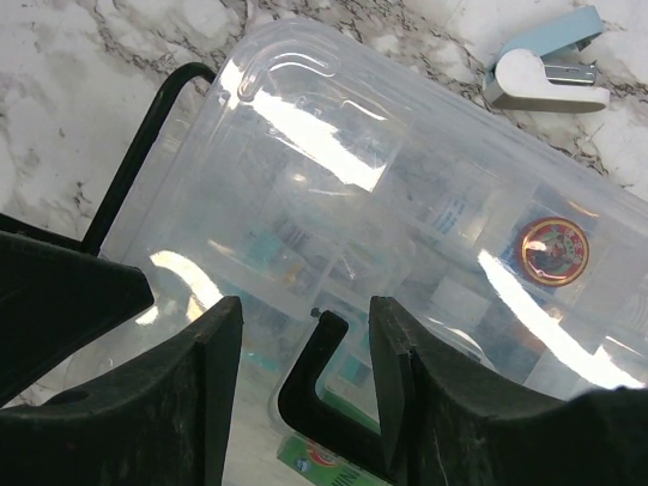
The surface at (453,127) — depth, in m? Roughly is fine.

~0.15 m

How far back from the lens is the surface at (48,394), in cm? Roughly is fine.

~30 cm

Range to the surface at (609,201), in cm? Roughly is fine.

~15 cm

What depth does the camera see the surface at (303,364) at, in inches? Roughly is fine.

~6 in

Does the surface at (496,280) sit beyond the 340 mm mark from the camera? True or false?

False

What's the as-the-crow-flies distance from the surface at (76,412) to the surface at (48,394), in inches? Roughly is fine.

~11 in

